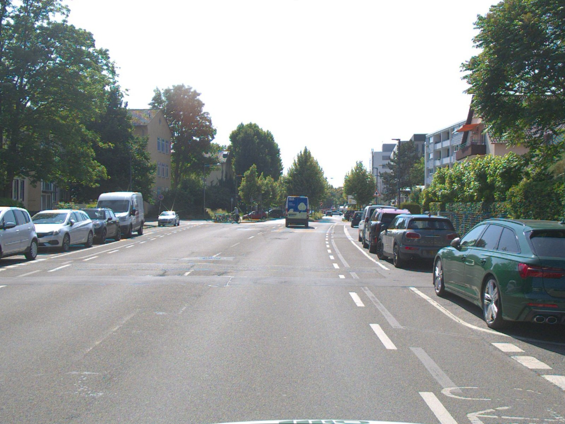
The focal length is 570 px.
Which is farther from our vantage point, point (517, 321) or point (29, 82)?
point (29, 82)

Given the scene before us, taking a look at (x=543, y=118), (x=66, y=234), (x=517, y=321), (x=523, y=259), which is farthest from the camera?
(x=66, y=234)

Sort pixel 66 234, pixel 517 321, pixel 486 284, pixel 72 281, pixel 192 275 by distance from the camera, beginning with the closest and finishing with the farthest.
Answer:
pixel 517 321 → pixel 486 284 → pixel 72 281 → pixel 192 275 → pixel 66 234

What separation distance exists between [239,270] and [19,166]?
24105 millimetres

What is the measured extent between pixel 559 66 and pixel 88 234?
18126mm

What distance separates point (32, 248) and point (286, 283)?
9.87 metres

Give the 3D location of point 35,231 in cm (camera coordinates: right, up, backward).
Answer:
(-761, -58, -1775)

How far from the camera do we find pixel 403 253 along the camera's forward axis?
15565mm

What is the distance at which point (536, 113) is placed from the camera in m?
18.0

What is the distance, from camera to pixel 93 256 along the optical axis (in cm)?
1770

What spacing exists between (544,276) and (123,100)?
178ft

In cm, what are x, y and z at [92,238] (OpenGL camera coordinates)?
(-788, -104, -2385)

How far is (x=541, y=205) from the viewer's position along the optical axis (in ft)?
57.3

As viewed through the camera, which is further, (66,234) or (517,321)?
(66,234)

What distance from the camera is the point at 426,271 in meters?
13.8

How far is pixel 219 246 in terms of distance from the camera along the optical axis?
22.1m

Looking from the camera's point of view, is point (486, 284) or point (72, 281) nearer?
point (486, 284)

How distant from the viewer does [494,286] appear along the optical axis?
770 cm

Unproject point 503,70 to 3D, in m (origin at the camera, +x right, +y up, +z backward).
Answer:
(7.78, 4.75, -19.92)

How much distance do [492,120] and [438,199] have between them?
1839 centimetres

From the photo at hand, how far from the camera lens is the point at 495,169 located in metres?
22.8

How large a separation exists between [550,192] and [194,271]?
10.9 m

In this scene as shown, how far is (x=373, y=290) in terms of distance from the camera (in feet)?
34.8
